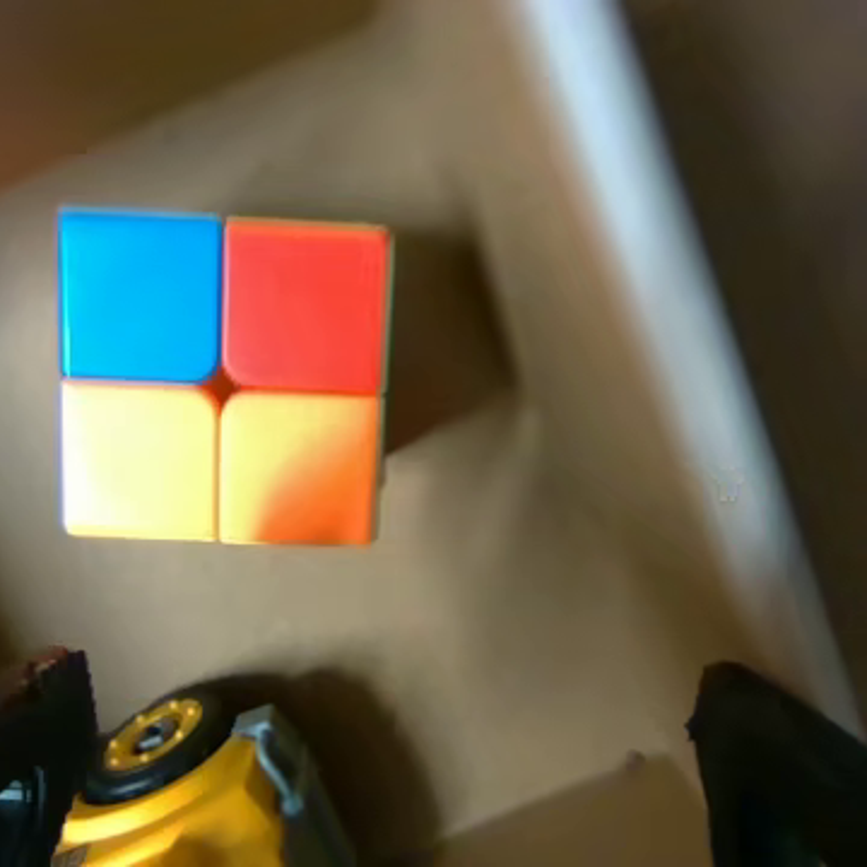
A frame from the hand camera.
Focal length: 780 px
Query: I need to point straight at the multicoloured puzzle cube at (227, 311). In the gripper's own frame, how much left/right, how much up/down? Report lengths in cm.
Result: To line the gripper up with the multicoloured puzzle cube at (227, 311) in its own frame, it should move 2.2 centimetres left and 4.1 centimetres up.
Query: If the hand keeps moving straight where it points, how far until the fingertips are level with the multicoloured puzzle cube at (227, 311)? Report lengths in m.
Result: About 0.032 metres, forward only.
